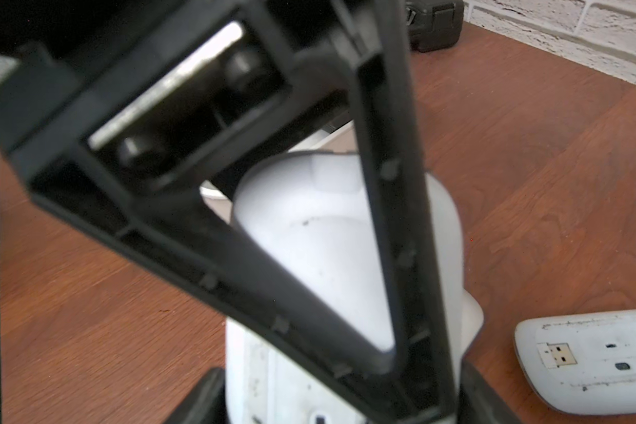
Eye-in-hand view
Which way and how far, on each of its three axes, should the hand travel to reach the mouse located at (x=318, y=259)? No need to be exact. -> About 0 cm to the left, 5 cm up and 1 cm back.
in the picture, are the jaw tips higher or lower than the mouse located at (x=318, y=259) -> The jaw tips are lower in the picture.
